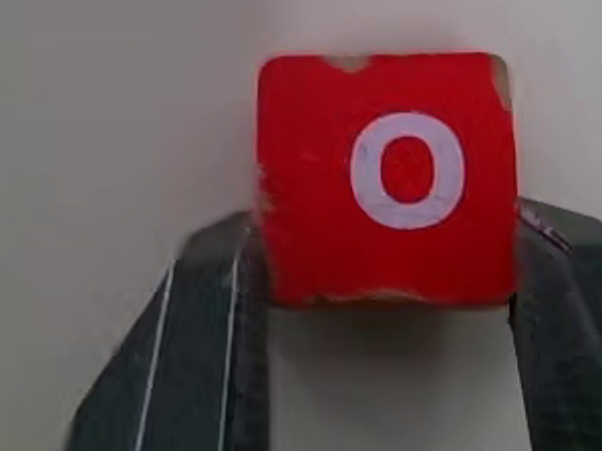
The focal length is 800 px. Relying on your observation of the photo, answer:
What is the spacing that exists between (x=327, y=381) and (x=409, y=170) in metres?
0.029

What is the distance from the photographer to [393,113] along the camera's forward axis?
9.0cm

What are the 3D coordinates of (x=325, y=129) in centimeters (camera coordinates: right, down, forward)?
(0.3, -1.1, 9.0)

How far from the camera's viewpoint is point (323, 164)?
90mm

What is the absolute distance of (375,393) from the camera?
0.099 metres

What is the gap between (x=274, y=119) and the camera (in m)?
0.090

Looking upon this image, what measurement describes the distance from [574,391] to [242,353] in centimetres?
3.0

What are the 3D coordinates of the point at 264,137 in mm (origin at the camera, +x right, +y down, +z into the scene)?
(-4, -10, 90)

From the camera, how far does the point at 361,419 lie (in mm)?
97

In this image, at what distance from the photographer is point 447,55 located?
8.9 centimetres

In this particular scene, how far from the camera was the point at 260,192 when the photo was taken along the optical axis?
90 millimetres

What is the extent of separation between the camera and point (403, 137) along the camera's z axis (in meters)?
0.089

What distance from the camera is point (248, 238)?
89 millimetres

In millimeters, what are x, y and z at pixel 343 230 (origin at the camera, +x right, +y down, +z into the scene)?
(5, 1, 90)
